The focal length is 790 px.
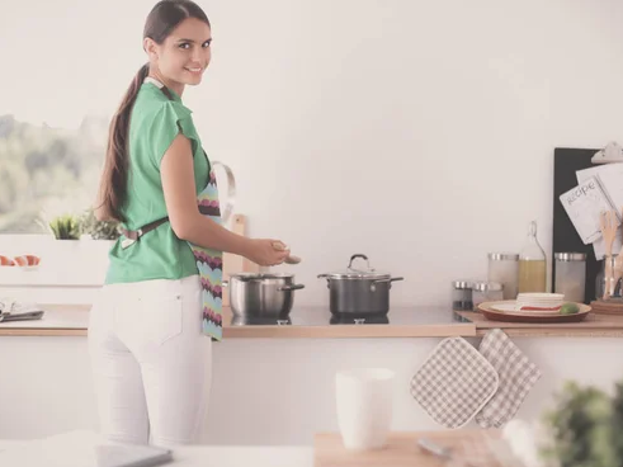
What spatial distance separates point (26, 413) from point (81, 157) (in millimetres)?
1044

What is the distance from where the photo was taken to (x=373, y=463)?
1069mm

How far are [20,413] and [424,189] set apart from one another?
1.63 metres

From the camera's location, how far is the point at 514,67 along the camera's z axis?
10.0ft

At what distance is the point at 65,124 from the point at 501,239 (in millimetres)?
1743

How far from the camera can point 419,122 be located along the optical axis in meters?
3.05

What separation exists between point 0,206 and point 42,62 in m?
0.59

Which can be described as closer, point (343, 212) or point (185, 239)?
point (185, 239)

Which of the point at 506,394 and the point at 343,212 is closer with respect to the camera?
the point at 506,394

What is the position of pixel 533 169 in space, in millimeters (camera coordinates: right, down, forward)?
(859, -248, 3065)

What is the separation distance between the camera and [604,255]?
304 cm

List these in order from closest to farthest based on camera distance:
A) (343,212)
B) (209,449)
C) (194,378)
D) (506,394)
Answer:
1. (209,449)
2. (194,378)
3. (506,394)
4. (343,212)

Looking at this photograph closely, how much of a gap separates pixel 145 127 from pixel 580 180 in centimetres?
184

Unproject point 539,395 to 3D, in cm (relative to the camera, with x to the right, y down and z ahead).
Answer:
(73, 52, 254)

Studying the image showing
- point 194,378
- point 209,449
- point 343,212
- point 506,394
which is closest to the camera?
point 209,449

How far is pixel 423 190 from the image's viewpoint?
10.0 ft

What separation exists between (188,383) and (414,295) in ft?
4.56

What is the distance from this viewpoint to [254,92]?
9.96 feet

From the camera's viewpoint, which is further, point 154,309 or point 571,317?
point 571,317

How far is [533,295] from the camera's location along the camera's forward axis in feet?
8.65

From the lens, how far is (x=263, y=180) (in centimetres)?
305

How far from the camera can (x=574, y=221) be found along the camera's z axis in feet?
10.0

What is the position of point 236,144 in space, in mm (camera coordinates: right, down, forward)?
(-286, -342, 3038)
